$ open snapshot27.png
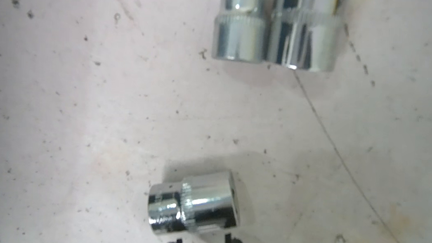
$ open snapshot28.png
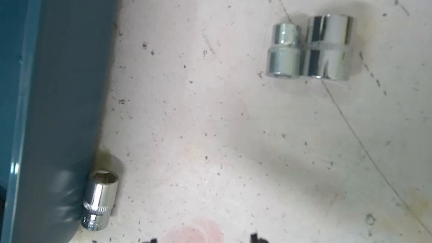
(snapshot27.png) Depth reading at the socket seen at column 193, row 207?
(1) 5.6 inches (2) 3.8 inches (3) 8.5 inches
2

